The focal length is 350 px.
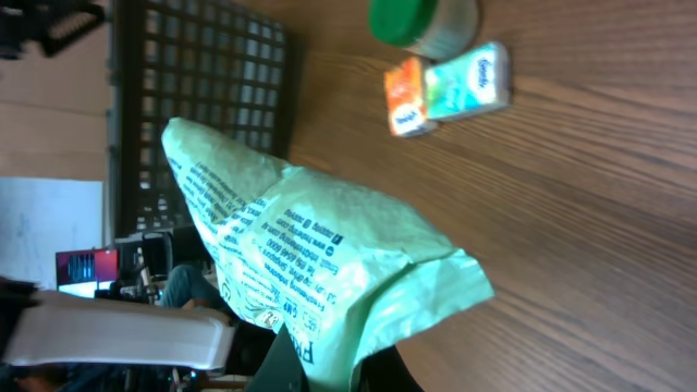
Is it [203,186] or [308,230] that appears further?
[203,186]

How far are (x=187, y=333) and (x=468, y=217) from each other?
317 mm

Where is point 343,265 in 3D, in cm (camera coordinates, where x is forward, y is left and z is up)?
(7.1, 0.0, -1.4)

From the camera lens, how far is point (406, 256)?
6.9 centimetres

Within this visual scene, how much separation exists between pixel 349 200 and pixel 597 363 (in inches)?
10.74

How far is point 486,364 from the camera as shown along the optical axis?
322 millimetres

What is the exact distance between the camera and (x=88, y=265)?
2.422m

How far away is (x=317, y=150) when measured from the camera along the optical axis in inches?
22.61

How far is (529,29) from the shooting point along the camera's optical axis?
29.2 centimetres

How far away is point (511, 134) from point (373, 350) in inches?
11.25

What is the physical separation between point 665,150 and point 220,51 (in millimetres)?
517

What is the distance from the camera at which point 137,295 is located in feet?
7.466

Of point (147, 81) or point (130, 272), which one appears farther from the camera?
point (130, 272)

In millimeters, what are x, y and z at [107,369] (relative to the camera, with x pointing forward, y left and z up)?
(1511, 1029, -758)

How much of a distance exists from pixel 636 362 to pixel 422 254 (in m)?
0.261

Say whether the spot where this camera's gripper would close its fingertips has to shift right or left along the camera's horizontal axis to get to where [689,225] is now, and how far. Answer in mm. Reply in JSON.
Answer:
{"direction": "right", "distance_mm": 209}

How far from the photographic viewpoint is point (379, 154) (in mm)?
448

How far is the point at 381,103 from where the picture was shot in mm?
445

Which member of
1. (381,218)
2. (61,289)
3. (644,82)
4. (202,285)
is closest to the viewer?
(381,218)

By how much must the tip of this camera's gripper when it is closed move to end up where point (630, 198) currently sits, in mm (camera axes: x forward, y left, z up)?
(141, -192, 32)

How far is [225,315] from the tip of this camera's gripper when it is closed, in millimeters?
372

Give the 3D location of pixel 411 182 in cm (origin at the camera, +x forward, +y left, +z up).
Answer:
(40.3, -7.5, 1.3)

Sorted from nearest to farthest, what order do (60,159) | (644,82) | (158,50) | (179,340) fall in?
(644,82) → (179,340) → (158,50) → (60,159)

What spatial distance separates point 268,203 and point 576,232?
0.260 meters

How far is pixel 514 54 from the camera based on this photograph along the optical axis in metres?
0.303

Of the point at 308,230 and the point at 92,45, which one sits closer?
the point at 308,230

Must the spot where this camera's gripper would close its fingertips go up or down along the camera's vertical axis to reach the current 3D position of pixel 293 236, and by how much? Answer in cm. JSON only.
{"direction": "up", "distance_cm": 2.5}
